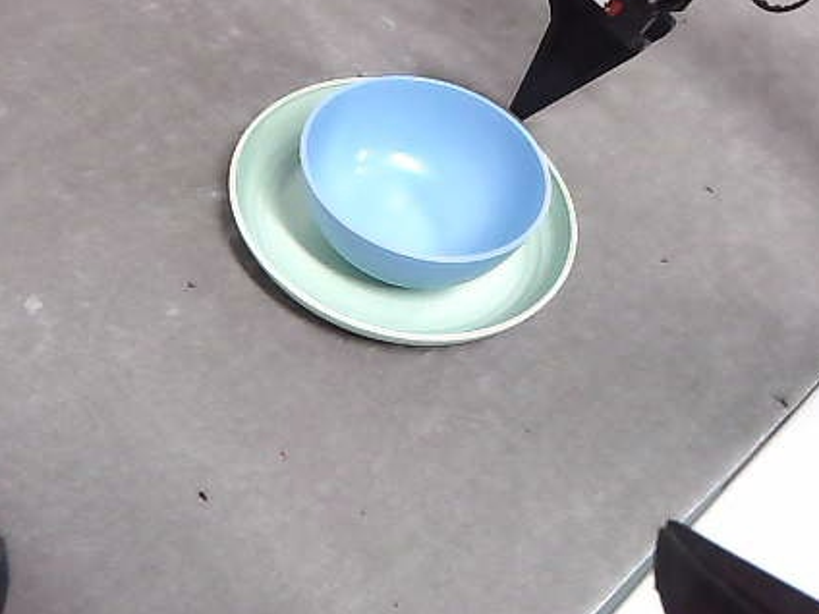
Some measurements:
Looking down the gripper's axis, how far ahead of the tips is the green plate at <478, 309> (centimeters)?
35.5
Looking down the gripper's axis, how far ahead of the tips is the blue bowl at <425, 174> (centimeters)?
42.4
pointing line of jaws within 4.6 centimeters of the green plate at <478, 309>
No
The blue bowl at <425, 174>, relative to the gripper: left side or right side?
right
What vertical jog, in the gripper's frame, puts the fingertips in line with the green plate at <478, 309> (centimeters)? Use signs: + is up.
-8.3
